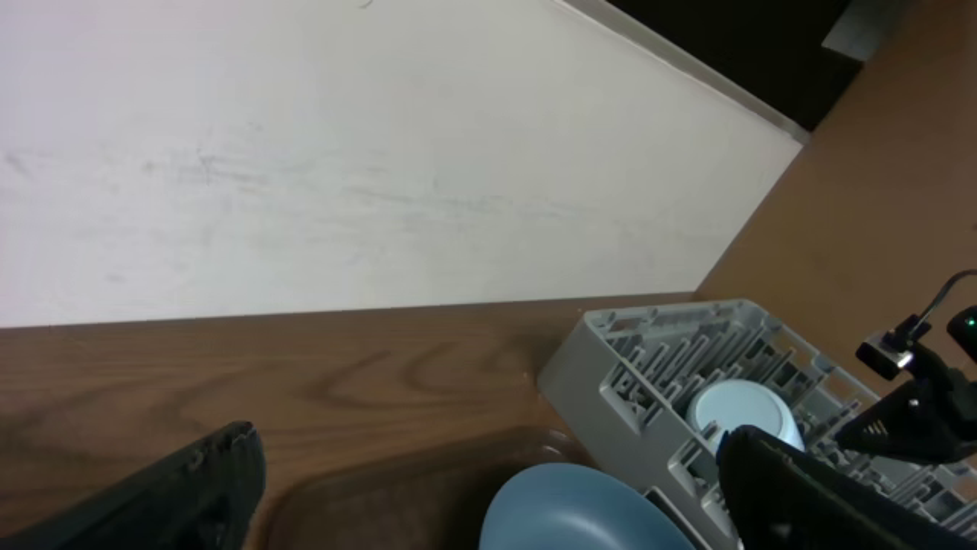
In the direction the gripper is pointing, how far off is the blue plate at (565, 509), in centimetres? 21.0 cm.
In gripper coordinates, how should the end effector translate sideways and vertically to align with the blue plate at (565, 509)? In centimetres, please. Right by 6.0 cm, then down by 28.1 cm.
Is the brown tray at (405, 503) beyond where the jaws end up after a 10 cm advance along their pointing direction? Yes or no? Yes.
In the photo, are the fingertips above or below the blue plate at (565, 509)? Above.
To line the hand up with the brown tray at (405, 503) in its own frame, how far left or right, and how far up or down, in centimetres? Left by 6.7 cm, then down by 25.2 cm.
